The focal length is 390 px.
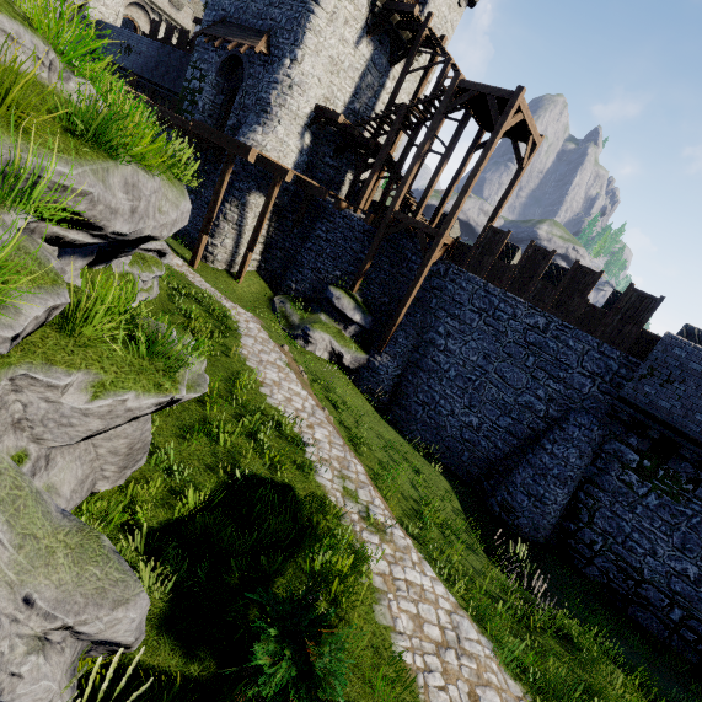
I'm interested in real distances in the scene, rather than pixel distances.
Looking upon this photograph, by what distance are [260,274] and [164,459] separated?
16.6 meters

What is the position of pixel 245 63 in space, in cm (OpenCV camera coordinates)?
(-556, -1519, 2105)

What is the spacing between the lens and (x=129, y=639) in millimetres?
3495

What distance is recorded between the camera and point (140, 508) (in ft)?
19.4

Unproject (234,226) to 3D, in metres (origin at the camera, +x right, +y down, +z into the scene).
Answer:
(-5.81, -6.20, 19.86)

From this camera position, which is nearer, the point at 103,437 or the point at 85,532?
the point at 85,532

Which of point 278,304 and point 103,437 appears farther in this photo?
point 278,304

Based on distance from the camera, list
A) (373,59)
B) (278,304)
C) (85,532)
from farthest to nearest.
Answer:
(373,59)
(278,304)
(85,532)

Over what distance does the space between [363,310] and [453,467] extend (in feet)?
27.6

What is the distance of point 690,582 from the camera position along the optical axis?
12683 mm

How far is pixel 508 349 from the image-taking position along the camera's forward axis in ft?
53.5

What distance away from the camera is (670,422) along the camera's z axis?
12.7 m

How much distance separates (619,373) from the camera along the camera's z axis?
1401cm

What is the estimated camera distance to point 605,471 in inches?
558

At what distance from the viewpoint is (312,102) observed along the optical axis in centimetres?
1995

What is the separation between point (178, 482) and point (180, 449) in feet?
1.97

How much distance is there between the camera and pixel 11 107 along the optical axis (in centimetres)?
406

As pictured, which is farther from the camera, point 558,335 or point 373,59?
point 373,59

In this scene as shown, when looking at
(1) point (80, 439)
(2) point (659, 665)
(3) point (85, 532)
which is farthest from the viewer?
(2) point (659, 665)

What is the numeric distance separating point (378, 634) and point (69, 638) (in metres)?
4.23

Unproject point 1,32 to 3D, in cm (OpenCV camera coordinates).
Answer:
(-388, -354, 450)

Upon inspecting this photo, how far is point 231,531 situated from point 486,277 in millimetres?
14472

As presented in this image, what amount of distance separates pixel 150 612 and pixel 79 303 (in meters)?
3.91
